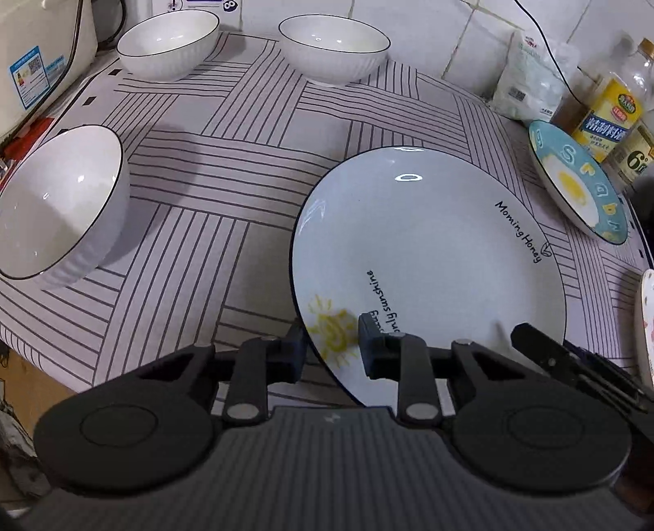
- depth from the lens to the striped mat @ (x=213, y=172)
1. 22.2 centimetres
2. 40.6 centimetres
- 1
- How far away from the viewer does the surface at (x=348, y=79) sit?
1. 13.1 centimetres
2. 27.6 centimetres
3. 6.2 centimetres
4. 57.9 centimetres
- 2
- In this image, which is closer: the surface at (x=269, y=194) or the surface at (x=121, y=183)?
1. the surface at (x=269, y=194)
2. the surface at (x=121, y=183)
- 2
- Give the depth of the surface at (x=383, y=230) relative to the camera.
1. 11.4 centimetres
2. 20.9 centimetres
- 2
